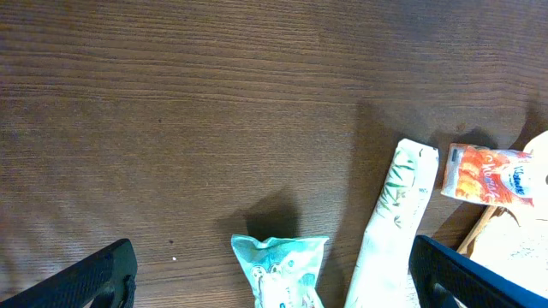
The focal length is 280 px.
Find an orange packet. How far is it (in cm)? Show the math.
Location: (490, 179)
Endpoints: (486, 203), (496, 149)
Size in pixels = √((496 - 486)² + (203 - 149)²) = 55 px
True size ≈ 5.2 cm
Distance = focal length × true size / size in pixels = 280 × 5.2 / 55 = 26.5 cm
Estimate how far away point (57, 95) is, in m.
0.211
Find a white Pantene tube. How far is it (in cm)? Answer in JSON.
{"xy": [379, 275], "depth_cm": 25.0}
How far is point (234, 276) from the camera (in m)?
0.262
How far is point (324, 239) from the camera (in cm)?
23.8
